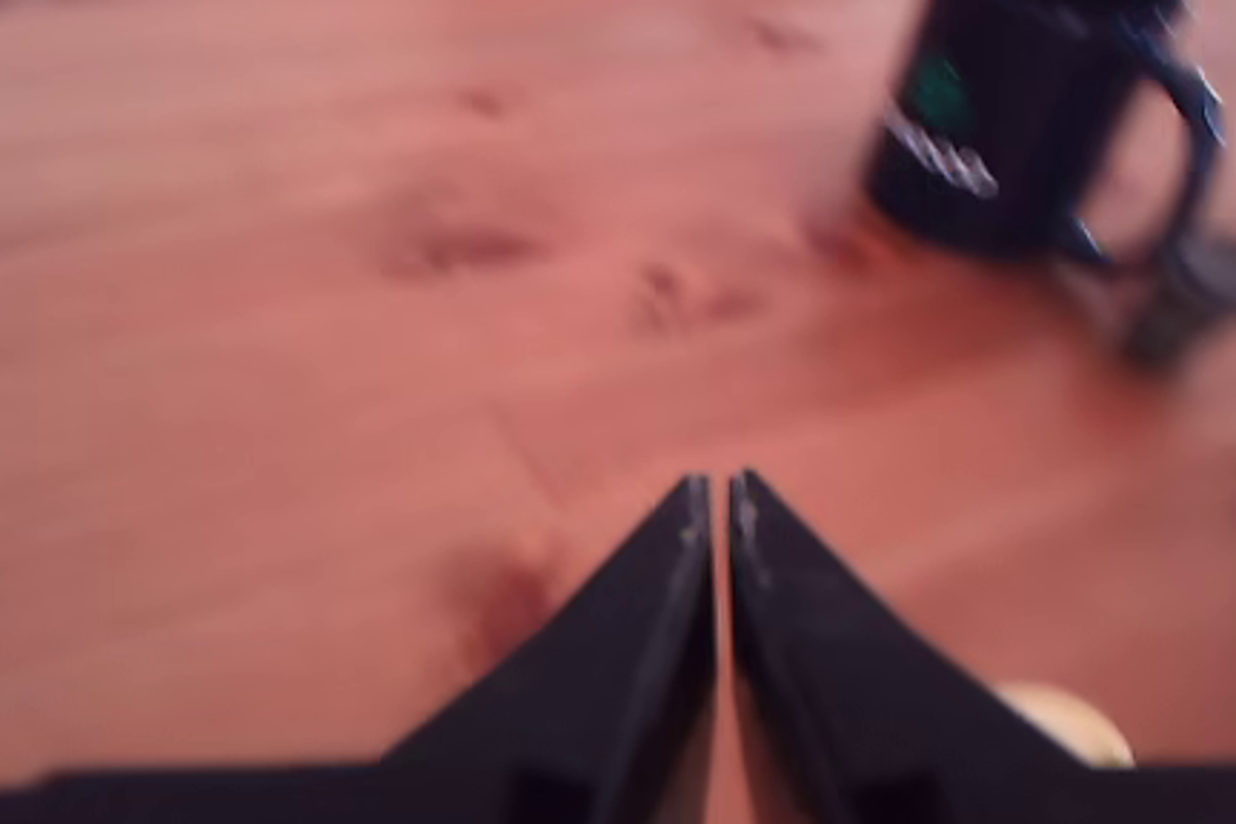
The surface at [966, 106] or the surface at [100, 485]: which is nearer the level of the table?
the surface at [100, 485]
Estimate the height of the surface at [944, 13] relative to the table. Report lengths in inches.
~3.0in
